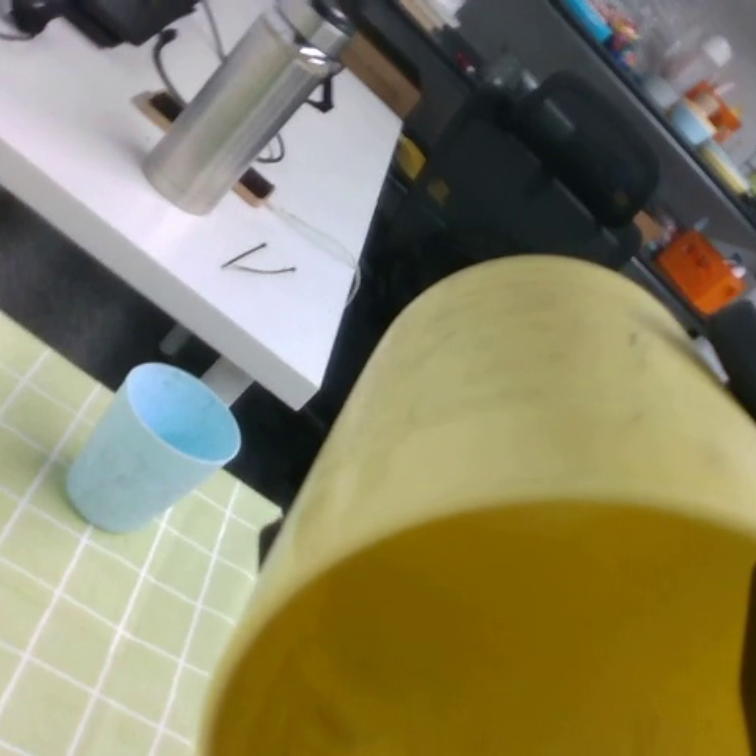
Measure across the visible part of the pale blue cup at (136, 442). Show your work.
Physical size ≈ 8.7 cm
Edges: (105, 412), (187, 493)
Apparent size = √((187 − 105)² + (493 − 412)²) = 115 px
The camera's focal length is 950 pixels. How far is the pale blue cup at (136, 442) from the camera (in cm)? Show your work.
Distance = focal length × physical size / apparent size = 950 × 8.7 / 115 = 71.9 cm
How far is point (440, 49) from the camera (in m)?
2.668
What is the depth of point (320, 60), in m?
1.031
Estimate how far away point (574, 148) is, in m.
2.085
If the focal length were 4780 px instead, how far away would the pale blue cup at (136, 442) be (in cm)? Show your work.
Distance = focal length × physical size / apparent size = 4780 × 8.7 / 115 = 361.6 cm
